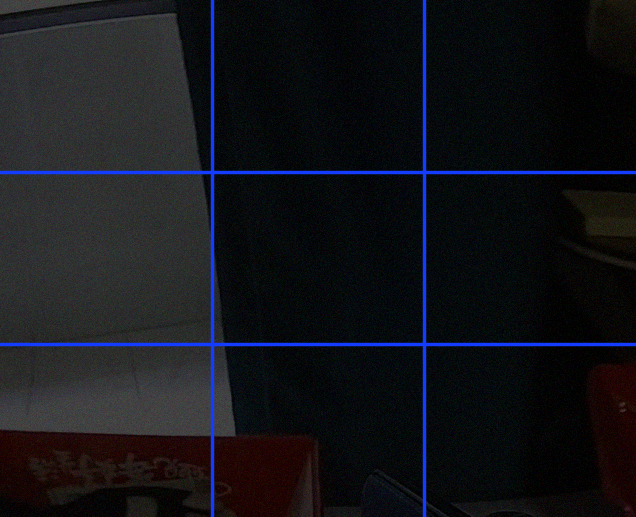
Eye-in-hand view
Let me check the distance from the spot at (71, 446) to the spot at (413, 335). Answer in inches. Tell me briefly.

Estimated: 11 in.

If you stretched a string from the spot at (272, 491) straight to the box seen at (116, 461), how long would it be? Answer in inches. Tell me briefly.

That's roughly 5 in.

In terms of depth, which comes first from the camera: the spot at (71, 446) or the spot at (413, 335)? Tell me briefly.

The spot at (71, 446), it seems.

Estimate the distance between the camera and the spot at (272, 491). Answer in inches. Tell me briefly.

19 in from the camera.

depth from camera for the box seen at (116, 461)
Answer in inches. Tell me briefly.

That's 18 in.

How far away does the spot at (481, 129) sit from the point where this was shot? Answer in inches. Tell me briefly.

19 in from the camera.

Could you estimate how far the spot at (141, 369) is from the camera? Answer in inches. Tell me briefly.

The camera is 75 in from the spot at (141, 369).

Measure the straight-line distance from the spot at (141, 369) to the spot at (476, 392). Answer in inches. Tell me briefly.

Roughly 59 in in a straight line.

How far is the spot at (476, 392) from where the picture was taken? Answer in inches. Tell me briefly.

Somewhere near 22 in.

